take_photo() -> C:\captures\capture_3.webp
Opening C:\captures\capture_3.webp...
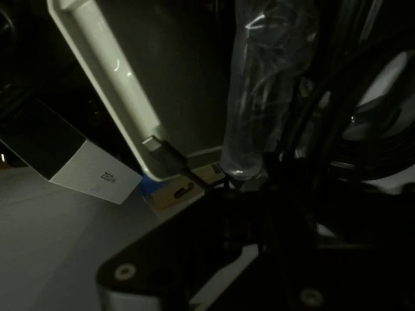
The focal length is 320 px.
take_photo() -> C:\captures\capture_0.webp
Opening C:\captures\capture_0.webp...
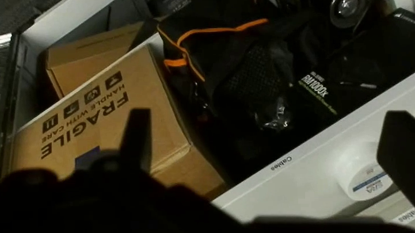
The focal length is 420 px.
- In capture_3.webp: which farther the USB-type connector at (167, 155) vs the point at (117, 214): The point at (117, 214)
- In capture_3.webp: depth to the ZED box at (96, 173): 312 millimetres
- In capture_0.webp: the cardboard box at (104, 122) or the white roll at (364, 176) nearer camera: The white roll
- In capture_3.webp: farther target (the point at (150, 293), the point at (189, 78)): The point at (189, 78)
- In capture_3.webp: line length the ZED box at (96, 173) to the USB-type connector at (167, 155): 167 millimetres
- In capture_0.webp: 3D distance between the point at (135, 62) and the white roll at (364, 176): 455 millimetres
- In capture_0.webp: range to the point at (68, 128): 743 millimetres
